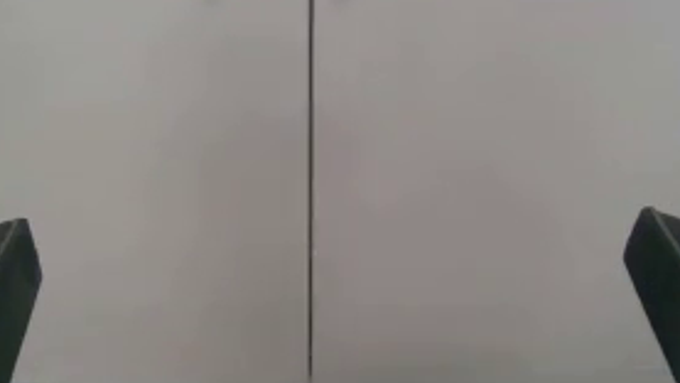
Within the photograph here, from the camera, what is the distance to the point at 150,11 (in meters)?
0.515

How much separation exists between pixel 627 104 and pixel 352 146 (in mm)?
193

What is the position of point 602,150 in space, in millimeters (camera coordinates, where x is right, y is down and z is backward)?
(190, -28, -601)

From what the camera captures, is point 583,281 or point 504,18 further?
point 583,281

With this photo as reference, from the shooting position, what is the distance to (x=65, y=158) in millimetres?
584

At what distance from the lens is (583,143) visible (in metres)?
0.597

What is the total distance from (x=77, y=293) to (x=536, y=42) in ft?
1.392

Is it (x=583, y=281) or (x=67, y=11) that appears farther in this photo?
(x=583, y=281)

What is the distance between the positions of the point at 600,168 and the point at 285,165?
0.234 meters

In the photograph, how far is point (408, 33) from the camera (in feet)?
1.755

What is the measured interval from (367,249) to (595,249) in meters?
0.186

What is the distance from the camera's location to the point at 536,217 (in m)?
0.642

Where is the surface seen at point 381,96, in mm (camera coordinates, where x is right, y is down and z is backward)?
(27, -64, -564)

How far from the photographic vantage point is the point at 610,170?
2.011ft

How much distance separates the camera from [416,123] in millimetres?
580

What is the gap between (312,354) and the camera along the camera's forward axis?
2.462 ft

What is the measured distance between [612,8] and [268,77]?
8.81 inches

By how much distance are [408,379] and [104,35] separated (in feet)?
1.461

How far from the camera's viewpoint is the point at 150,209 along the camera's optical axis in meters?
0.622

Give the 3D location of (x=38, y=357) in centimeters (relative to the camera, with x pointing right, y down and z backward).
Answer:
(-29.1, 15.8, -73.2)
